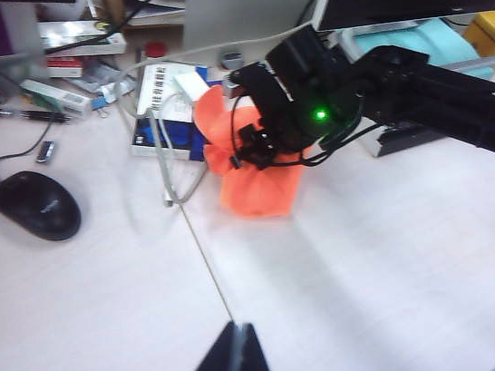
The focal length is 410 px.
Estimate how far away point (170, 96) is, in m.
0.625
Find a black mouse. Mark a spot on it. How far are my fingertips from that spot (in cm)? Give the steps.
Where the fingertips would meet: at (239, 328), depth ≈ 9.5 cm
Black mouse: at (29, 198), depth ≈ 46.0 cm
Forward = object depth - fingertip depth = 46.0 - 9.5 = 36.5 cm
Right of the fingertips ≈ -26.9 cm
Down from the fingertips ≈ 0.1 cm
Distance = √(forward² + right² + down²) = √(36.5² + (-26.9)² + 0.1²) = 45.3 cm
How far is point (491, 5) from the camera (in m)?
0.692
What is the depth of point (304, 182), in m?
0.607
